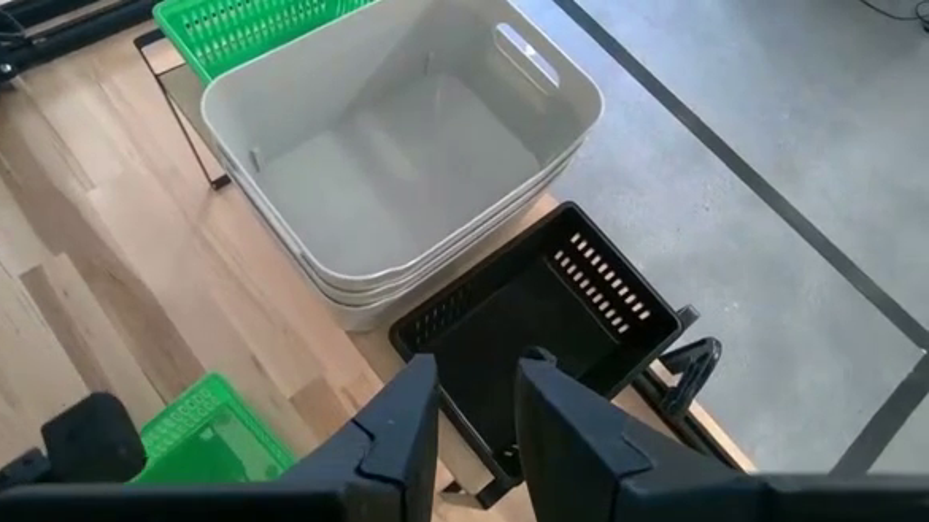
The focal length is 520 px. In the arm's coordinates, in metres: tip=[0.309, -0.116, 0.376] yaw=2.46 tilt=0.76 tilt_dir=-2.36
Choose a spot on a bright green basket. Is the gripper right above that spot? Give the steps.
Bright green basket: pixel (221, 32)
Spot straight below the gripper: (398, 474)
Gap right in the picture ≈ -0.152 m
Gap up in the picture ≈ 0.313 m
Picture right, in the arm's axes = (cos(yaw), sin(yaw)) = (cos(2.46), sin(2.46)) = (-0.777, 0.630)
Picture up, in the arm's axes = (-sin(yaw), cos(yaw)) = (-0.630, -0.777)
Move = gap right × picture right + gap up × picture up = -0.152 × (-0.777, 0.630) + 0.313 × (-0.630, -0.777) = (-0.079, -0.339) m
Target = tip + move = (0.309, -0.116) + (-0.079, -0.339) = (0.230, -0.455) m
Distance to move = √((-0.079)² + (-0.339)²) = 0.348 m
Lined up (within 0.02 m)? 0.348 ≥ 0.02, so no
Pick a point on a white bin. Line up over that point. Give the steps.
White bin: pixel (394, 126)
Spot straight below the gripper: (398, 474)
Gap right in the picture ≈ -0.016 m
Gap up in the picture ≈ 0.225 m
Picture right, in the arm's axes = (cos(yaw), sin(yaw)) = (cos(2.46), sin(2.46)) = (-0.777, 0.630)
Picture up, in the arm's axes = (-sin(yaw), cos(yaw)) = (-0.630, -0.777)
Move = gap right × picture right + gap up × picture up = -0.016 × (-0.777, 0.630) + 0.225 × (-0.630, -0.777) = (-0.129, -0.185) m
Target = tip + move = (0.309, -0.116) + (-0.129, -0.185) = (0.180, -0.301) m
Distance to move = √((-0.129)² + (-0.185)²) = 0.226 m
Lined up before the move (within 0.02 m)? 0.226 ≥ 0.02, so no
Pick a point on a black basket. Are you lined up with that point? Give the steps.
Black basket: pixel (556, 294)
Spot straight below the gripper: (398, 474)
Gap right in the picture ≈ 0.106 m
Gap up in the picture ≈ 0.116 m
Picture right, in the arm's axes = (cos(yaw), sin(yaw)) = (cos(2.46), sin(2.46)) = (-0.777, 0.630)
Picture up, in the arm's axes = (-sin(yaw), cos(yaw)) = (-0.630, -0.777)
Move = gap right × picture right + gap up × picture up = 0.106 × (-0.777, 0.630) + 0.116 × (-0.630, -0.777) = (-0.155, -0.023) m
Target = tip + move = (0.309, -0.116) + (-0.155, -0.023) = (0.154, -0.139) m
Distance to move = √((-0.155)² + (-0.023)²) = 0.157 m
Lined up (within 0.02 m)? 0.157 ≥ 0.02, so no
